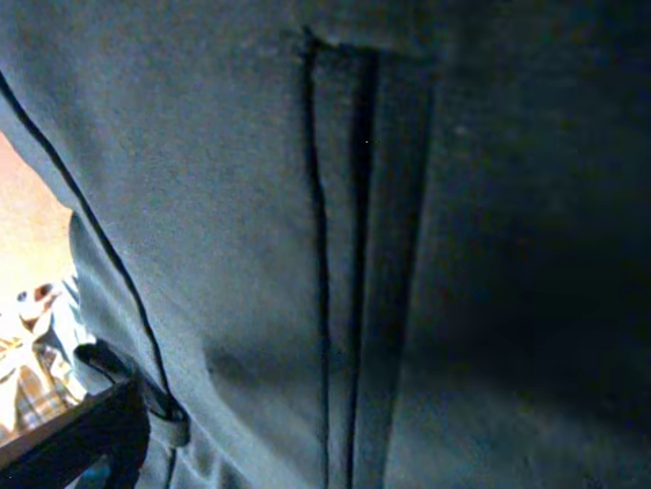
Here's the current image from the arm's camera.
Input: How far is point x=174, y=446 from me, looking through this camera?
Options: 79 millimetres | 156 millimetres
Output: 156 millimetres
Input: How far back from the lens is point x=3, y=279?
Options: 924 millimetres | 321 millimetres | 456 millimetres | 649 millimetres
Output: 456 millimetres
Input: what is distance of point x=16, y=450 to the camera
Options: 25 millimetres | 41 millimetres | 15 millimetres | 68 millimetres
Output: 68 millimetres
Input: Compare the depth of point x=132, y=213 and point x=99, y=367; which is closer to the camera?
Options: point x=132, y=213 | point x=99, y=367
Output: point x=132, y=213
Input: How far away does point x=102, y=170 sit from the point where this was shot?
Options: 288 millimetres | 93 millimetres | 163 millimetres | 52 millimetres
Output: 93 millimetres
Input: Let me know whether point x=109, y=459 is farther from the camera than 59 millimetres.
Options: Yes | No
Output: Yes
